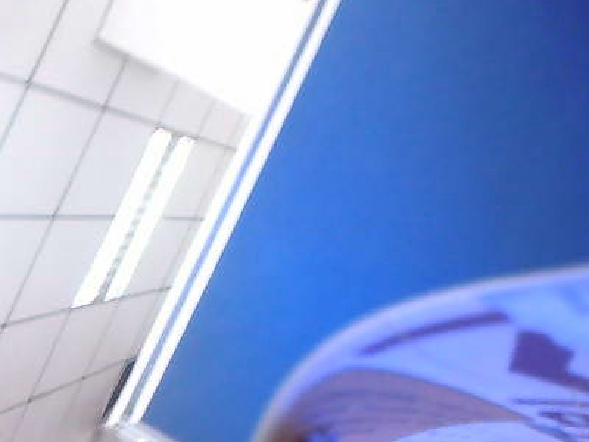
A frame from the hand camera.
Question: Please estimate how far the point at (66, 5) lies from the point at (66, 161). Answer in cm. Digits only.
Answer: 70

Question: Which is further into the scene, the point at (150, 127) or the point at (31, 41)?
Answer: point at (150, 127)

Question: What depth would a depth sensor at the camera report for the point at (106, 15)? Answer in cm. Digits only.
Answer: 280

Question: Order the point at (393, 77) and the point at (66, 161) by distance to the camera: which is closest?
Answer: point at (393, 77)

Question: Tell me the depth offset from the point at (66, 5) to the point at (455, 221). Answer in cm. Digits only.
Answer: -209

